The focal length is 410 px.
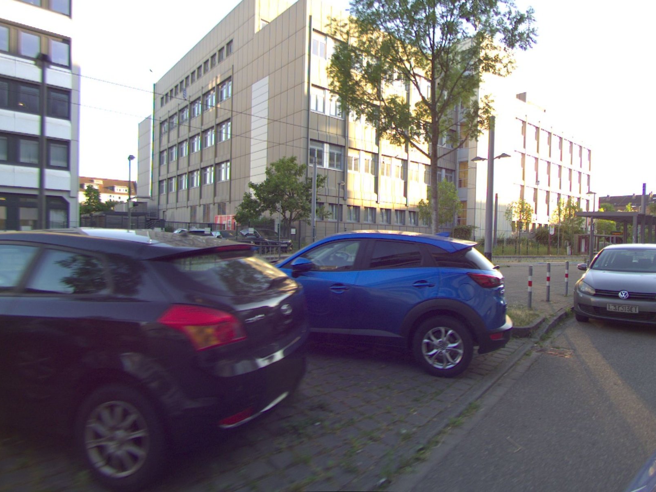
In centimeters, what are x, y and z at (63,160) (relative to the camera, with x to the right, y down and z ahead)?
(-1721, -540, 2741)

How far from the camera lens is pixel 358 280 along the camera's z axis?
15.2 ft

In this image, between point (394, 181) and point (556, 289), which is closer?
point (556, 289)

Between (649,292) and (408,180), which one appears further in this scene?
(408,180)

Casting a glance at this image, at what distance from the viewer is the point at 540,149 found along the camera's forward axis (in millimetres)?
61645

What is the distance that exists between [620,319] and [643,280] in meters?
0.75

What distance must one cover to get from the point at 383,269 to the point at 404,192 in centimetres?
3962

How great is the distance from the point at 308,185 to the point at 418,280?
2690 centimetres

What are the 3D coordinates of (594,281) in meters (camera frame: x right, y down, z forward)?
(4.77, 0.62, 7.07)

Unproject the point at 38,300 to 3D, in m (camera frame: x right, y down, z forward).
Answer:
(-1.80, 0.33, 2.63)

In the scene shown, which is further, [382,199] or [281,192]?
[382,199]

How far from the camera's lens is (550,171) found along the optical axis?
64.4 metres

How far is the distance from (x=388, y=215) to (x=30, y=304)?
133 ft

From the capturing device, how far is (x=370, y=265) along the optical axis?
4.69 metres

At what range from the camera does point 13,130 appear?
2530 cm

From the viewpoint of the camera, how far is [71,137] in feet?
89.1

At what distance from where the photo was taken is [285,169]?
31327mm

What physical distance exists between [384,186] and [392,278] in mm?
37577

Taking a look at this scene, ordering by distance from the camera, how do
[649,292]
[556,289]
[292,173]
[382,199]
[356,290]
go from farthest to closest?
[382,199] → [292,173] → [556,289] → [649,292] → [356,290]

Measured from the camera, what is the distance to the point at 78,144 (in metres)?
27.5

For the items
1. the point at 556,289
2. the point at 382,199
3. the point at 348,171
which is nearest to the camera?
the point at 556,289

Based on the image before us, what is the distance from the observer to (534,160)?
61.8m

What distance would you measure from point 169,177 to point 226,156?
22.3 metres
